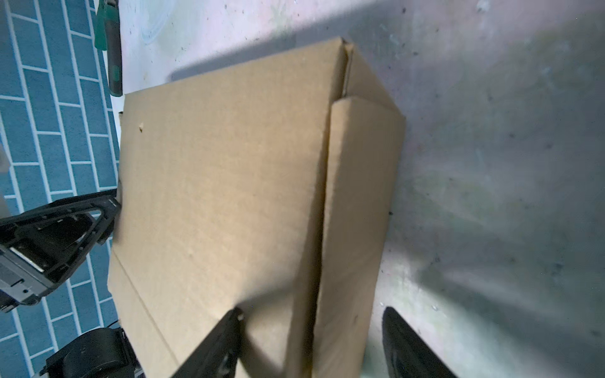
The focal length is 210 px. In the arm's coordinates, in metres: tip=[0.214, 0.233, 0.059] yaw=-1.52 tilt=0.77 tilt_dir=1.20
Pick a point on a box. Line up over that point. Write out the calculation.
Box: pixel (261, 147)
Where the gripper would land: (306, 317)
Error right in the image ~ -0.015 m
Error up in the image ~ 0.069 m
Image right, in the arm's axes = (cos(yaw), sin(yaw)) = (cos(-1.52), sin(-1.52)) = (0.051, -0.999)
Image up, in the arm's axes = (-sin(yaw), cos(yaw)) = (0.999, 0.051)
Move = error right * image right + error up * image up = -0.015 * (0.051, -0.999) + 0.069 * (0.999, 0.051) = (0.068, 0.019) m
Goal = tip + move = (0.214, 0.233) + (0.068, 0.019) = (0.282, 0.252) m
Distance to move = sqrt(0.068**2 + 0.019**2) = 0.071 m
Lined up before the move (within 0.02 m)? 0.071 >= 0.02, so no
